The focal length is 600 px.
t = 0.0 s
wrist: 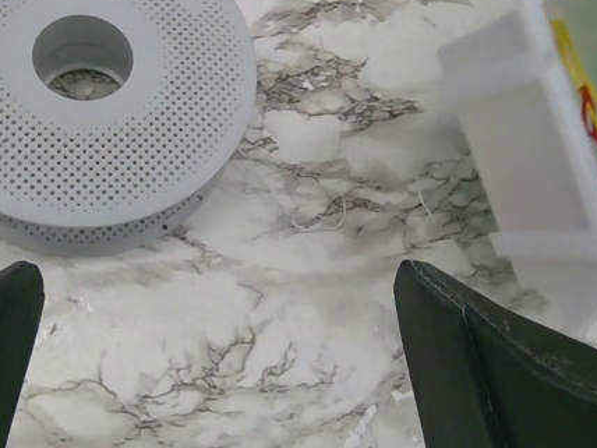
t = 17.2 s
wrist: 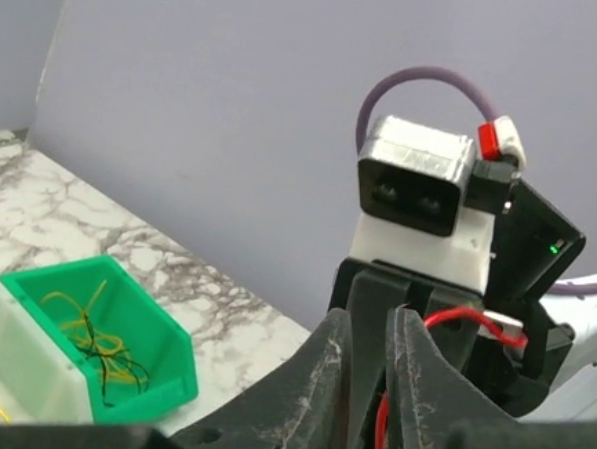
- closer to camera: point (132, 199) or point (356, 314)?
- point (356, 314)
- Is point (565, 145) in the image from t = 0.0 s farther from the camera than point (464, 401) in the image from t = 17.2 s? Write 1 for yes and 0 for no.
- 1
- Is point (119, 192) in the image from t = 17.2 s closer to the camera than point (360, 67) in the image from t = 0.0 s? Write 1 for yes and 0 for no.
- 0
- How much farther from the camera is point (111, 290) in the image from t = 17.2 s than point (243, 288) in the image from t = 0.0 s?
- 29.6 centimetres
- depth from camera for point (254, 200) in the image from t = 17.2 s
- 89.8 centimetres
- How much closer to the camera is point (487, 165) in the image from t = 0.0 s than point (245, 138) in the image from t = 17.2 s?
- 53.1 centimetres
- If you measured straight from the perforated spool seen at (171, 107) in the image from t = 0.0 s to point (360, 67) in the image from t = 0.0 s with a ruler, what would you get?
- 18.3 centimetres
